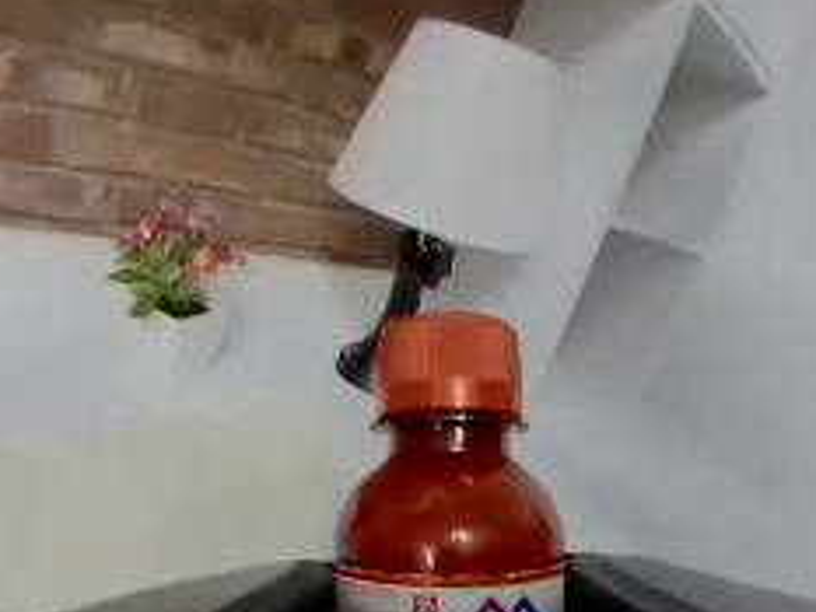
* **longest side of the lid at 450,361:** 0.030 m
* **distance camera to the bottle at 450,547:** 0.096 m
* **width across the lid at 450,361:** 0.020 m
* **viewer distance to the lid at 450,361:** 0.109 m
